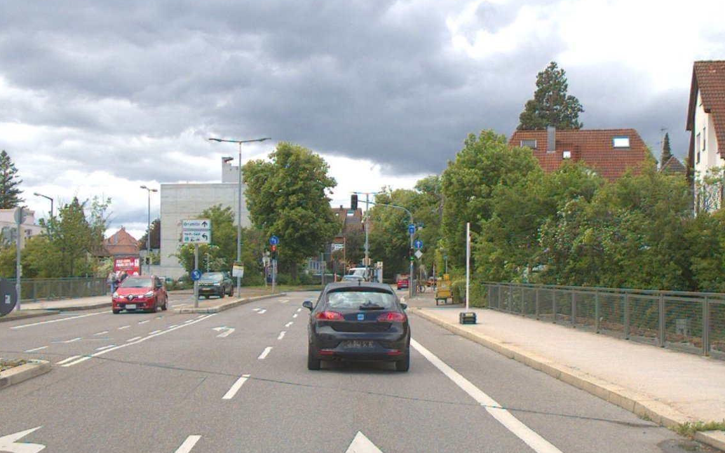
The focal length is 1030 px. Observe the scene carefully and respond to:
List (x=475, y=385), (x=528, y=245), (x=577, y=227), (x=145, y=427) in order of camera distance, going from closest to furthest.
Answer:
1. (x=145, y=427)
2. (x=475, y=385)
3. (x=577, y=227)
4. (x=528, y=245)

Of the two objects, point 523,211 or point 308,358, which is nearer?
point 308,358

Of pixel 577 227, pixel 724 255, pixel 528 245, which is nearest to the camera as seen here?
pixel 724 255

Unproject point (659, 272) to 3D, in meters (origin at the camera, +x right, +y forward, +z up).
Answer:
(11.19, 38.39, -1.66)

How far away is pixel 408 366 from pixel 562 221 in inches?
1035

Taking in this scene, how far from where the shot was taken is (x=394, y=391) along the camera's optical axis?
13920mm

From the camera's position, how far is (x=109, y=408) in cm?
1167

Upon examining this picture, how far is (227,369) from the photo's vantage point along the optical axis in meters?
16.5

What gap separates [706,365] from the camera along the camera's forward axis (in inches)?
636

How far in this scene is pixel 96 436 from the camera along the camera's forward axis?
31.7 feet

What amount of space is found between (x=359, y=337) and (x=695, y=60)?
40.3 meters

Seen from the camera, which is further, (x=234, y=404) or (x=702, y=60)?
(x=702, y=60)

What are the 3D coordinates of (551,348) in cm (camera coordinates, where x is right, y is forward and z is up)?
(378, 2039, -233)

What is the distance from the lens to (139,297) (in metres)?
41.6

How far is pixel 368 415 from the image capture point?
11434mm

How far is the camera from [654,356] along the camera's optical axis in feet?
59.0

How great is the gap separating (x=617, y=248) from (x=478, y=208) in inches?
375

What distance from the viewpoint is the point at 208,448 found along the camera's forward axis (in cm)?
905

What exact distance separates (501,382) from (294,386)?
323 cm

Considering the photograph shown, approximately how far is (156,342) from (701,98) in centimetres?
3778

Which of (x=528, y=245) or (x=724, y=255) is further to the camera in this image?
(x=528, y=245)

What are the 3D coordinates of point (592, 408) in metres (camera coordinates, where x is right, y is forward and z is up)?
(2.80, 12.32, -2.11)

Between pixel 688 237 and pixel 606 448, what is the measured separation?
1186 inches
